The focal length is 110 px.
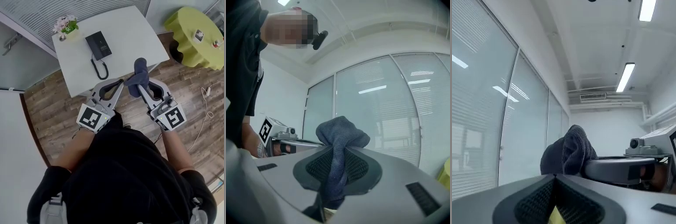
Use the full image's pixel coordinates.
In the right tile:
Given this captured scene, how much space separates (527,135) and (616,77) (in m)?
3.066

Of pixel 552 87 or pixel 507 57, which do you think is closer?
pixel 507 57

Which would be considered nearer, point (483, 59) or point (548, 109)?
point (483, 59)

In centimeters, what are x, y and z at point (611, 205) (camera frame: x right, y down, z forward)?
(3.5, 6.5, 5.8)

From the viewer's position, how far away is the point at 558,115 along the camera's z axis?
2.565 meters

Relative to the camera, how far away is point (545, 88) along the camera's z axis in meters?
1.918

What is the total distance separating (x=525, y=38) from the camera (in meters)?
1.299

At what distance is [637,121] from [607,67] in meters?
2.200

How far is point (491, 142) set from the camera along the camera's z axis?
28.63 inches

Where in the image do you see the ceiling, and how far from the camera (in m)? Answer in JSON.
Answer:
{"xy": [598, 29], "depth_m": 1.863}

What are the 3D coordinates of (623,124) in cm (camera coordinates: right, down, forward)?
(206.8, 40.0, 359.3)

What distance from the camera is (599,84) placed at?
138.04 inches

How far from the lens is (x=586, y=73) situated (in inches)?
121.76

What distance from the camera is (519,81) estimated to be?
117.2 centimetres

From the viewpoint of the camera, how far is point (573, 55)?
2429mm

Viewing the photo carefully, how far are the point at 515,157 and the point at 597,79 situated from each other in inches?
123.76

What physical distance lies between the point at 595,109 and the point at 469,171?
391.3 cm

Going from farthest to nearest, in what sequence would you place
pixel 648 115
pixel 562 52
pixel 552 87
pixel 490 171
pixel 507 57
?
pixel 648 115, pixel 562 52, pixel 552 87, pixel 507 57, pixel 490 171
